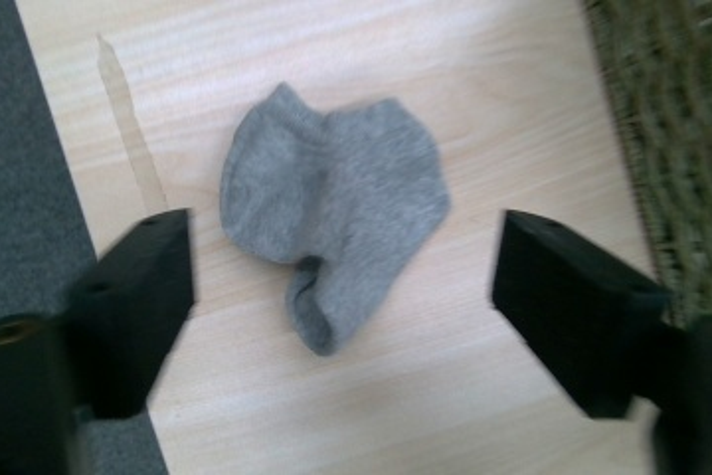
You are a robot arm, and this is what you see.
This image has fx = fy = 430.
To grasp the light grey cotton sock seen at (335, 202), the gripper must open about 89 millimeters.
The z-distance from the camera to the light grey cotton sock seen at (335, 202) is 164 millimeters.
